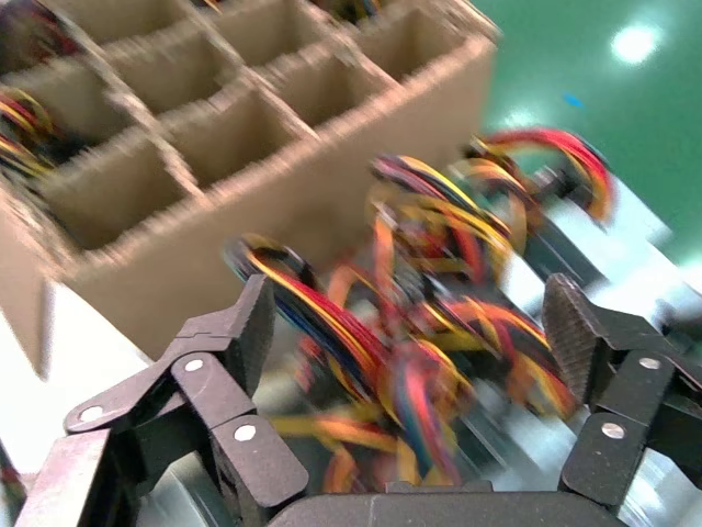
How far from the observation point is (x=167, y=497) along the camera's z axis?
28.5cm

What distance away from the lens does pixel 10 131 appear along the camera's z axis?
363mm

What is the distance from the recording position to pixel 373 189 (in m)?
0.429

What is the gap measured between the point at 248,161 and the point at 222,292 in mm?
128

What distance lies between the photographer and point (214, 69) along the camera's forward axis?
1.512ft

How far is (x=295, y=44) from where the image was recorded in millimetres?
497

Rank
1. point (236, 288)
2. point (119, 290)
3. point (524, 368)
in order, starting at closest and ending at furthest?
point (524, 368)
point (119, 290)
point (236, 288)

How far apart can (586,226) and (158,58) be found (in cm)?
38.5

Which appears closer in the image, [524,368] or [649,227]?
[524,368]

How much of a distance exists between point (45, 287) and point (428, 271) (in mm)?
250

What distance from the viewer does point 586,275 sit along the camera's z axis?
0.361 meters

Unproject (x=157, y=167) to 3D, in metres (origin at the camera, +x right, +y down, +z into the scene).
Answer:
(-0.159, -0.079, 0.402)

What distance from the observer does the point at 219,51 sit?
432 millimetres

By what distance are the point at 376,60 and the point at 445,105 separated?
0.348 ft

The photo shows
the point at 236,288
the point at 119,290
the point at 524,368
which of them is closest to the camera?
the point at 524,368

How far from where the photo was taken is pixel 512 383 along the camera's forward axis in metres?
0.271

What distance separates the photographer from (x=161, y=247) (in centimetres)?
33.1

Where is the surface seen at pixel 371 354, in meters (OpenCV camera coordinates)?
(0.011, 0.048, 0.254)

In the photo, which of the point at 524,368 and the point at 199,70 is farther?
the point at 199,70

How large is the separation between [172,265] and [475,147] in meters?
0.297

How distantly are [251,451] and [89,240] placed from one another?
15.34 inches

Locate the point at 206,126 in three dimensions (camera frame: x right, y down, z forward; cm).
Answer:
(-11.8, -11.2, 39.9)

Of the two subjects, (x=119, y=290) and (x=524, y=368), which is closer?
(x=524, y=368)
